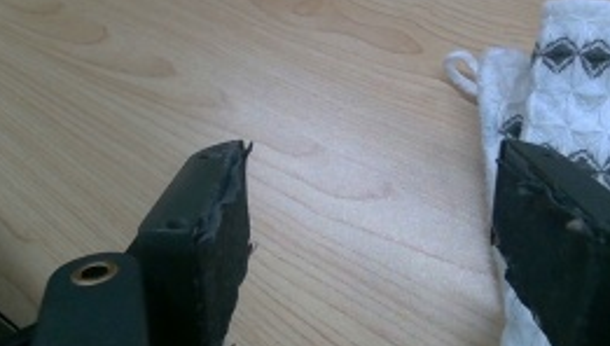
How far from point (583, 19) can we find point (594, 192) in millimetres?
93

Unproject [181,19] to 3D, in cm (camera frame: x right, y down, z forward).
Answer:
(-6.0, -7.5, 24.7)

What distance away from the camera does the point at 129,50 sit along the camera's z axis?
0.815 feet

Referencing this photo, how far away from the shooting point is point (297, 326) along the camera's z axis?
17.3cm

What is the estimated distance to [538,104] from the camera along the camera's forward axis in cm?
14.5

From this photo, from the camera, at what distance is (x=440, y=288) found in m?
0.165

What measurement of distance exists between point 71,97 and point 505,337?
0.704 feet

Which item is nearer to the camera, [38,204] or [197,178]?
[197,178]

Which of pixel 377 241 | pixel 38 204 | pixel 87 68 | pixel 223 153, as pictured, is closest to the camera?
pixel 223 153

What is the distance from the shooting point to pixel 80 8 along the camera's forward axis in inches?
10.69

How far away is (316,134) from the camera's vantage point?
0.656 ft

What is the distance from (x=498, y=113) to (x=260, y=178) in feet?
0.299

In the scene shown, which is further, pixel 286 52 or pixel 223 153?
pixel 286 52

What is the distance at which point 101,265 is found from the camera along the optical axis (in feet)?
0.232

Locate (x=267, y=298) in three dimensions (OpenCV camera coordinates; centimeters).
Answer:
(-1.3, 4.4, 18.0)

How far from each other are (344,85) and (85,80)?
13.0 centimetres

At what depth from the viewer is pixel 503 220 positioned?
0.309 ft

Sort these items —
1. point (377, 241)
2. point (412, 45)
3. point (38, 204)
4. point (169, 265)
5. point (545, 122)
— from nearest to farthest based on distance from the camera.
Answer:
point (169, 265)
point (545, 122)
point (377, 241)
point (412, 45)
point (38, 204)

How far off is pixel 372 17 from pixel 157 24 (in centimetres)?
10.7

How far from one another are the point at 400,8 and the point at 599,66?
3.67 inches

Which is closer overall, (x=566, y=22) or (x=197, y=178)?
(x=197, y=178)

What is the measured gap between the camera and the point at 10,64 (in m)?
0.268

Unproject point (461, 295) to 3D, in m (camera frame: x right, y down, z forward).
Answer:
(0.050, 0.039, 0.162)
